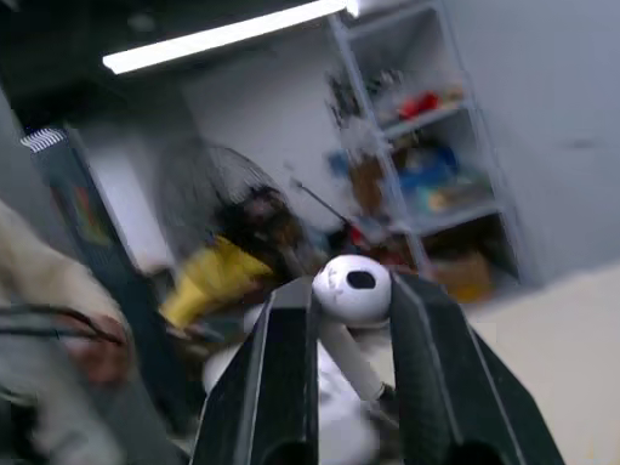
### Need depth of the earbud at x=352, y=294 from the camera.
9.6 centimeters

### How long would a straight line from the earbud at x=352, y=294 to the point at x=364, y=311 be?
0.4 centimeters

### what is distance of the point at x=450, y=336 to the camera
7.1 centimeters

